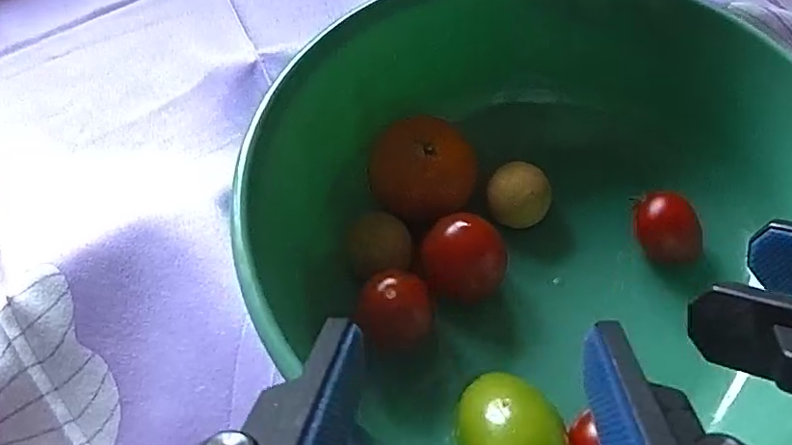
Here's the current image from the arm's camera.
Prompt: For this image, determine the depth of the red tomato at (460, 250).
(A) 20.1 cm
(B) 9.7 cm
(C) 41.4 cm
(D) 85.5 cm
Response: A

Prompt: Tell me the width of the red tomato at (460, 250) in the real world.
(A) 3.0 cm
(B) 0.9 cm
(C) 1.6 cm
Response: A

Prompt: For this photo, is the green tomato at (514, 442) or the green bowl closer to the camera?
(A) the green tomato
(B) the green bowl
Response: A

